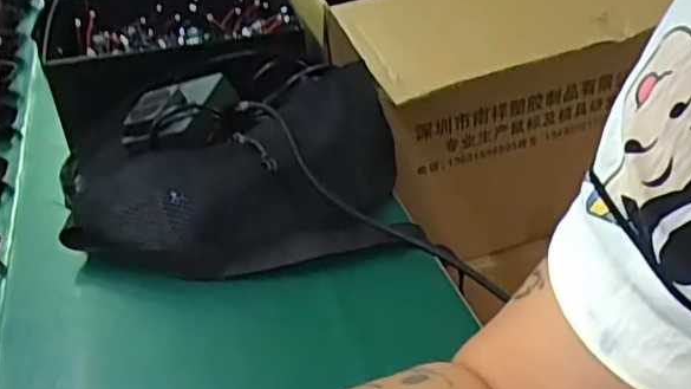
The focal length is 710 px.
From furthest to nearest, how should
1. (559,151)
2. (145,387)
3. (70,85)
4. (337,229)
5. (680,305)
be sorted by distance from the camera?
(559,151)
(70,85)
(337,229)
(145,387)
(680,305)

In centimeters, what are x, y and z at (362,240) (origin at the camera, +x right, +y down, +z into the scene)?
(1.2, 3.2, 49.8)

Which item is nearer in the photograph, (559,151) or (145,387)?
(145,387)

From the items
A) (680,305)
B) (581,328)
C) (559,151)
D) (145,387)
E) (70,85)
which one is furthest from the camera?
(559,151)

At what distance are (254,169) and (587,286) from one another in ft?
0.991

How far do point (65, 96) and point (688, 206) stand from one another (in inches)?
21.40

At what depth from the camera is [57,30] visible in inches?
26.71

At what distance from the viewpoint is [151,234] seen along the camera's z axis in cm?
49.8

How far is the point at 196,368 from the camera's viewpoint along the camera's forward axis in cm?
43.9

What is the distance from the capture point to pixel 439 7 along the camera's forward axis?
2.616 feet

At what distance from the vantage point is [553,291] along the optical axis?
26.4 centimetres

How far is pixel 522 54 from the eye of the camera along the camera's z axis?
0.904m

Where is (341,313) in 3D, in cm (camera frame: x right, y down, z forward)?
(-0.2, 7.8, 46.5)

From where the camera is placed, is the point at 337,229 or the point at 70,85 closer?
the point at 337,229

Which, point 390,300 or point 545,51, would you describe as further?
point 545,51

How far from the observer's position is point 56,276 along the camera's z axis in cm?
49.4

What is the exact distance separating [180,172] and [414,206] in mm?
432

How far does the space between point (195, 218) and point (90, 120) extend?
18.9 cm

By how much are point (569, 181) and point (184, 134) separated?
1.933ft

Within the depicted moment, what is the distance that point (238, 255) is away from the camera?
1.618ft

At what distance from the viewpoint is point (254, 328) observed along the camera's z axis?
458 mm

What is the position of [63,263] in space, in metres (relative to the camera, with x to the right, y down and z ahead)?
(-0.201, 0.049, 0.503)

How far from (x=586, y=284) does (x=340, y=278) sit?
0.247 meters
